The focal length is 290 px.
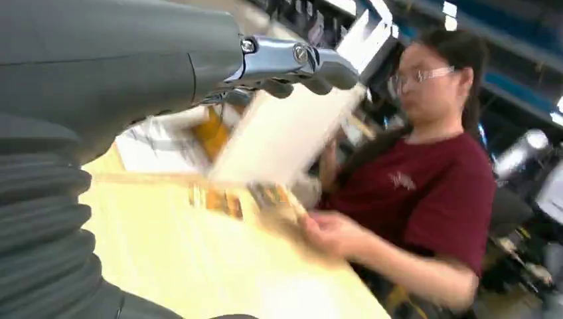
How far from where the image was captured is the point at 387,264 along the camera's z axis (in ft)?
1.506

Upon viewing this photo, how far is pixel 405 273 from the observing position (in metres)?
0.457

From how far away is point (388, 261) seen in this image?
18.07 inches

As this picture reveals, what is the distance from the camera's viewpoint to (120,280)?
0.238 metres

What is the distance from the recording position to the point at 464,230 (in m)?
0.493

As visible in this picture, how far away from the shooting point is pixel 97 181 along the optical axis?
0.315 m

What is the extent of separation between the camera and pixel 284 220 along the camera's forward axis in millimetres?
513
